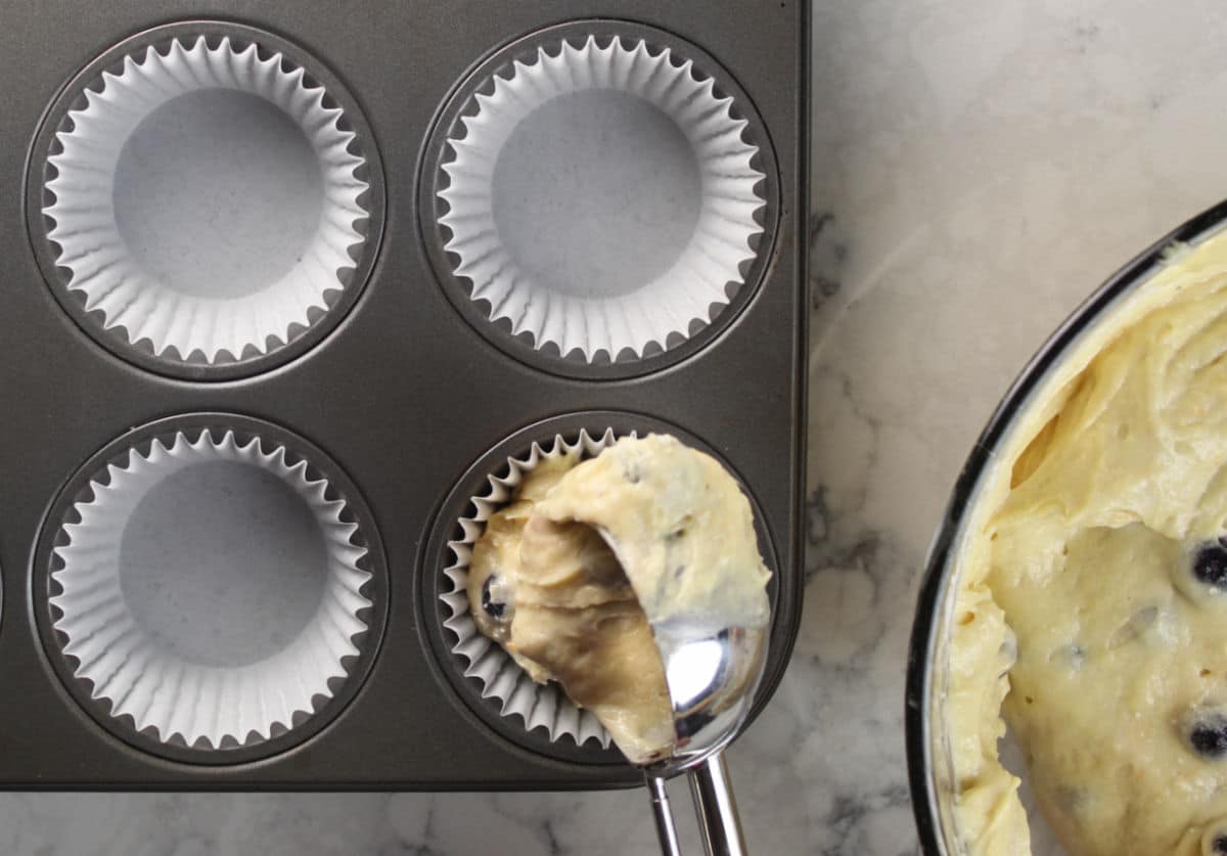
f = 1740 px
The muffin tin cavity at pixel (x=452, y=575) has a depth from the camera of 34.5 cm.
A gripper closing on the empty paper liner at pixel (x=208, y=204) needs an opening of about 7.0 cm.
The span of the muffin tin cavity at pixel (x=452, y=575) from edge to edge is 6.9 cm.
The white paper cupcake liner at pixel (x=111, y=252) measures 6.6 cm across.
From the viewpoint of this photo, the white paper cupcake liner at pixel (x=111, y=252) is 36.0 cm away.
